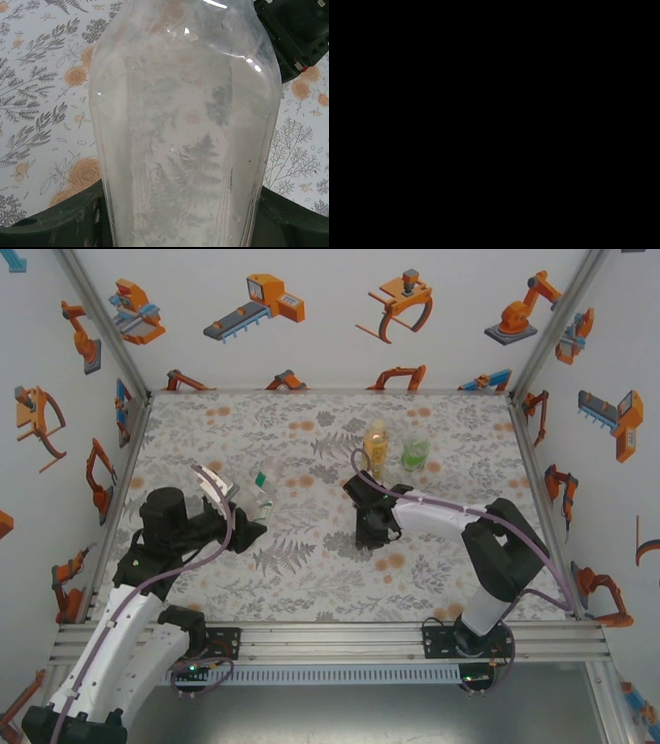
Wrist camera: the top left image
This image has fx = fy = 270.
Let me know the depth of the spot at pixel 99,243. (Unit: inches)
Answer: Approximately 4 inches.
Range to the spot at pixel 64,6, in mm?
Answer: Approximately 424 millimeters.
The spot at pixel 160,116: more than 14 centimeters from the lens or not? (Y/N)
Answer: N
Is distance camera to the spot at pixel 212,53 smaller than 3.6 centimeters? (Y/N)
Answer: N
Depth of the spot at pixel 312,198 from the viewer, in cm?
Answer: Depth: 34 centimeters.
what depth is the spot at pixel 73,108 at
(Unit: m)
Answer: Roughly 0.36 meters from the viewpoint.
